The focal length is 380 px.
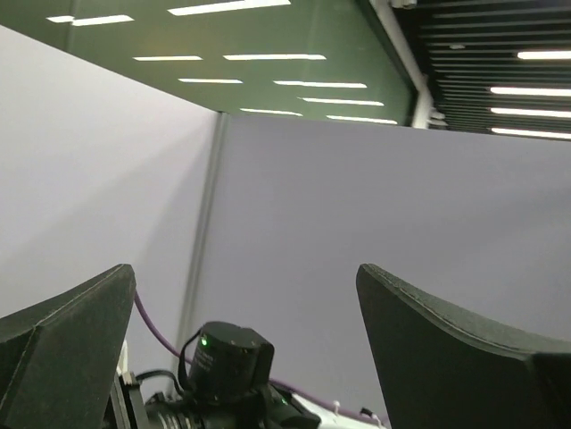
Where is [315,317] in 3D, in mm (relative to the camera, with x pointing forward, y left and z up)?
(1037, -77, -277)

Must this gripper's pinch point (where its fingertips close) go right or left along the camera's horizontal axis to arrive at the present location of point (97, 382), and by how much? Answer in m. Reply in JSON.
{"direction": "left", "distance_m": 0.040}

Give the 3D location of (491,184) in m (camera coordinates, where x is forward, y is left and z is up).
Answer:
(0.863, -0.441, 0.064)

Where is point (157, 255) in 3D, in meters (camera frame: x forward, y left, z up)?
(1.097, 0.377, -0.119)

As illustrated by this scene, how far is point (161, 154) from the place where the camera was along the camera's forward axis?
3.412 ft

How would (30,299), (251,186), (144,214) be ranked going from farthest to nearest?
(251,186), (144,214), (30,299)

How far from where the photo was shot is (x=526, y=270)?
82.7 centimetres

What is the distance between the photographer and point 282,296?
3.557 ft

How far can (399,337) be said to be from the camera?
11.1 centimetres

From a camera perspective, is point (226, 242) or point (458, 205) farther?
point (226, 242)

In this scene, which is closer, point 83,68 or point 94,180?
point 83,68

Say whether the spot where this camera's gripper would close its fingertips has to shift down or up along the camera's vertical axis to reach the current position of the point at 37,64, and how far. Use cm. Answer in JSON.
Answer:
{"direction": "up", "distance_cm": 32.0}

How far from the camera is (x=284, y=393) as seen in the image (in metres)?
0.400

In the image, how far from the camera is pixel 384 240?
96.1 centimetres

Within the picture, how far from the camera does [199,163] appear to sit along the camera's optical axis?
3.862ft

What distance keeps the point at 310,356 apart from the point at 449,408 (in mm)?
1014

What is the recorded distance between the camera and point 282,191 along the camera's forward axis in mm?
1095

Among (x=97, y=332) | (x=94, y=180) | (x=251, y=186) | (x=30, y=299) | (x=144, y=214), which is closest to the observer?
(x=97, y=332)

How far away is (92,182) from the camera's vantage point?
873 mm

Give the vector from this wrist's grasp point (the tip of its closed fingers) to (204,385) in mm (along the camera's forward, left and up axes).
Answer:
(179, 56, -129)

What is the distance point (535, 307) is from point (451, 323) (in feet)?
2.899

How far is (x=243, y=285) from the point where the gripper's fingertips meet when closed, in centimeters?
102.5

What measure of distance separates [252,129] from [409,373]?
110.1cm

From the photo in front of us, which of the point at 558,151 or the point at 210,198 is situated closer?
the point at 558,151

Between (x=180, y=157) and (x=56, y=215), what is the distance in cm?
39.5

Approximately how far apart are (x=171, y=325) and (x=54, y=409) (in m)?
1.214

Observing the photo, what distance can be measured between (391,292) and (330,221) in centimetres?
91.2
